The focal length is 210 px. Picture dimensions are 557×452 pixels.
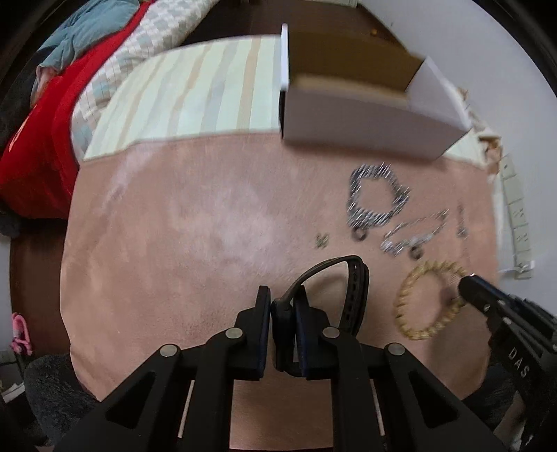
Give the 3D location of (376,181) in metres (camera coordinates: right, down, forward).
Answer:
(0.090, -0.051, 0.181)

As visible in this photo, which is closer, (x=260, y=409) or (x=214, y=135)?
(x=260, y=409)

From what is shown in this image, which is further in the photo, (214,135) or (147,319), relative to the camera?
(214,135)

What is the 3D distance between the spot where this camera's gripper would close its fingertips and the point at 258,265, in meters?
0.040

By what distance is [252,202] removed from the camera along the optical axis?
0.573 feet

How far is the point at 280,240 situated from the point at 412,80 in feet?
0.882

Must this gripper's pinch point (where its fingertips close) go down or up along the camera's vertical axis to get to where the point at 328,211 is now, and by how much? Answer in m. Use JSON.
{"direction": "up", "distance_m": 0.055}

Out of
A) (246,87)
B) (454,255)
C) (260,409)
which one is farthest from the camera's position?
(246,87)

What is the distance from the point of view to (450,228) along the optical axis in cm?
17.4

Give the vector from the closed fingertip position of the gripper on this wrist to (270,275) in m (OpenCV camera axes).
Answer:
(-0.008, -0.003, 0.034)

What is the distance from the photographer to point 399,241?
0.560 feet

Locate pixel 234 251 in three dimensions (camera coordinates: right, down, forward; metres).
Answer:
(-0.036, 0.013, 0.167)

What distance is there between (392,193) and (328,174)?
0.064m

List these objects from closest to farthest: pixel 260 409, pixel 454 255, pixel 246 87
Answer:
pixel 260 409 → pixel 454 255 → pixel 246 87

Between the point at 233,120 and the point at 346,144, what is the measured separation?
115mm

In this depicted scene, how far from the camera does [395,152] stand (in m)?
0.188

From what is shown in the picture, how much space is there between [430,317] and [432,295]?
2.2 cm

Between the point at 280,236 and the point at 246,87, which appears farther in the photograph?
the point at 246,87

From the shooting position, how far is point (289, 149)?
184 millimetres

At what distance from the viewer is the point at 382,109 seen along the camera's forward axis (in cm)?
13.5

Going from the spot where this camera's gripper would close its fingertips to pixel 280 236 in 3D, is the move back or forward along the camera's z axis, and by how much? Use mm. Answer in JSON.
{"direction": "forward", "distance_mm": 39}

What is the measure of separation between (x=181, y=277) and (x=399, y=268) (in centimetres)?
18.8

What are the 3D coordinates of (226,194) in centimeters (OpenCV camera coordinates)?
(-4.5, -3.5, 17.5)

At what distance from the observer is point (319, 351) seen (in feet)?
0.226

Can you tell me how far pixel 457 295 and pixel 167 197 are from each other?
12.10 inches

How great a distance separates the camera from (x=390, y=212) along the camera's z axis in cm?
17.5

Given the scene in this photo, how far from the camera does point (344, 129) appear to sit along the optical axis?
16.7 centimetres
